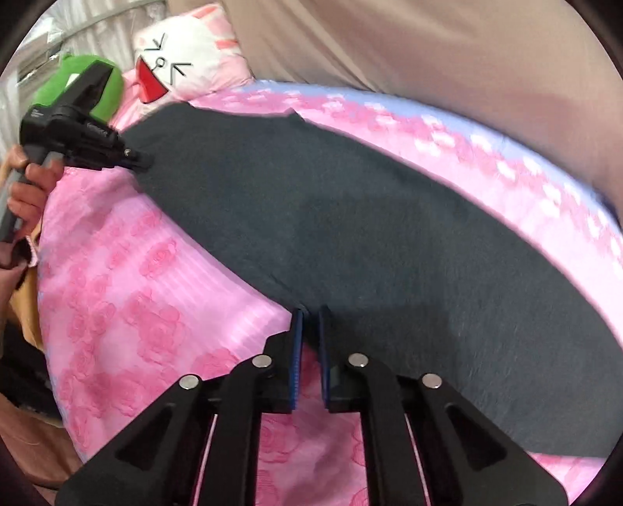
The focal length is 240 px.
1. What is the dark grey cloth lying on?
It is lying on a bed with a pink floral sheet.
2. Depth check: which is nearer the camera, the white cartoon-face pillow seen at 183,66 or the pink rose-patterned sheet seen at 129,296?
pink rose-patterned sheet
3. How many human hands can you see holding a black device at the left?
One hand is visible holding the device.
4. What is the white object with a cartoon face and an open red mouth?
Pillow
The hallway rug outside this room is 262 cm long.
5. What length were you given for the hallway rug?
The hallway rug is 262 cm long.
